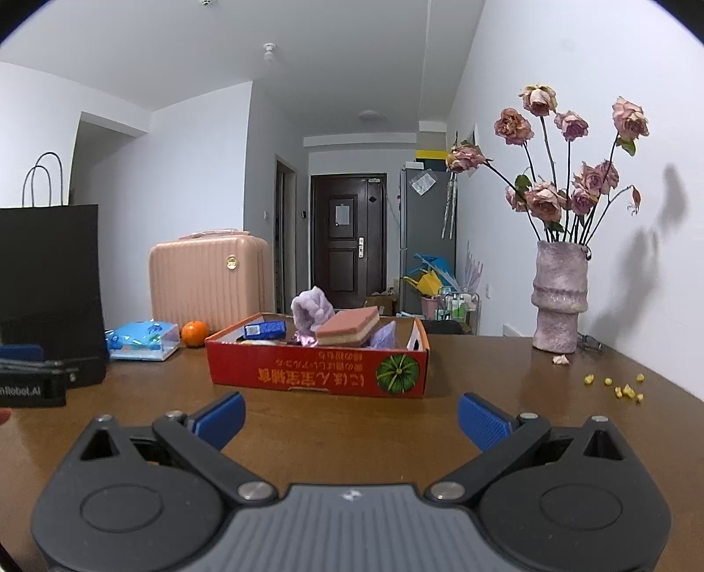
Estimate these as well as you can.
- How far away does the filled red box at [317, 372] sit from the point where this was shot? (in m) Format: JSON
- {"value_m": 0.44}
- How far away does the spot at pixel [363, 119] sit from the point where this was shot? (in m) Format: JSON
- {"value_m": 3.66}
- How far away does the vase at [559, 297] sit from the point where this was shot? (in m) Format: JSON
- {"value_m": 0.58}
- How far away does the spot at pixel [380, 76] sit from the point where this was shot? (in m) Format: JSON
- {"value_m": 2.51}
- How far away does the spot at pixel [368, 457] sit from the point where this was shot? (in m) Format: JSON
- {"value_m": 0.30}
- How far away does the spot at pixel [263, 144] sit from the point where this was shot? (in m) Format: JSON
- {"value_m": 3.00}
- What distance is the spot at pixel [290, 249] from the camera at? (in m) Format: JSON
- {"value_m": 4.12}
